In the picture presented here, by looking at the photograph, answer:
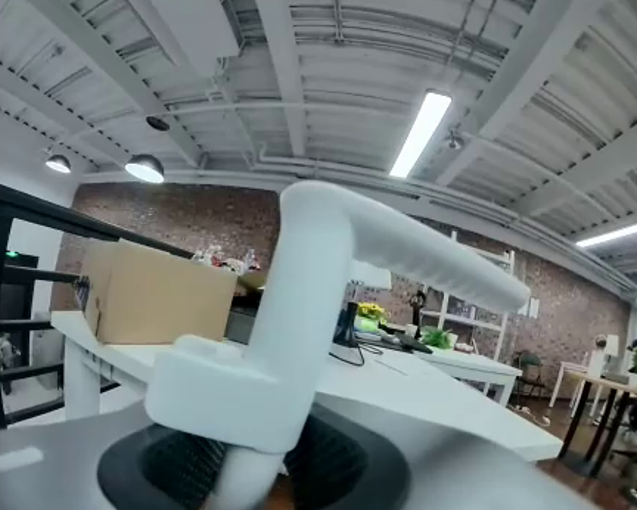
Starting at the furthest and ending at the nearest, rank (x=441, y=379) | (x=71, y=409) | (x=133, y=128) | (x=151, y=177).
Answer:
1. (x=133, y=128)
2. (x=151, y=177)
3. (x=441, y=379)
4. (x=71, y=409)

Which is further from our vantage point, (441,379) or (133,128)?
(133,128)

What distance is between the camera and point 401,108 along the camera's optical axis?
2294 mm

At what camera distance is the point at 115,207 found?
3.399 m

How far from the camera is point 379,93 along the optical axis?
7.065ft

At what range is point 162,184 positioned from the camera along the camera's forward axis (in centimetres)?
350.7

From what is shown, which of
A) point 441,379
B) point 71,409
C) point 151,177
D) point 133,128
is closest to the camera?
point 71,409

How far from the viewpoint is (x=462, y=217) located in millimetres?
3440

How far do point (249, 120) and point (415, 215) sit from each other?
2.715 m

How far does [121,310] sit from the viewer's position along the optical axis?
0.199 m

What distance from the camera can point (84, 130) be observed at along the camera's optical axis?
2321 mm

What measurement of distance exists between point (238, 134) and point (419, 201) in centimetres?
279.8

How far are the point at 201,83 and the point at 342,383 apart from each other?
3.142 metres

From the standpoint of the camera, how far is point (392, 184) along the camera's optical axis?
3143 millimetres

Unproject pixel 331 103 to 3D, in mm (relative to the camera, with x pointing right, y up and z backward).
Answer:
(217, 1729, -2394)

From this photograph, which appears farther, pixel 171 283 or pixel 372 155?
pixel 372 155

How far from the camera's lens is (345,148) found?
10.353 ft

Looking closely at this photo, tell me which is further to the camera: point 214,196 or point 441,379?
point 214,196

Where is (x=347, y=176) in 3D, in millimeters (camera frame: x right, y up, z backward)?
(426, 1104, -3161)

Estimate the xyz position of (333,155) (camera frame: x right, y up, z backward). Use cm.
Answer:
(27.6, 151.3, -336.9)

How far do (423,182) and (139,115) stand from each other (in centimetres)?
409.1

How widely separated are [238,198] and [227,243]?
79.3 centimetres

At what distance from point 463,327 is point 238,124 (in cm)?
416.7
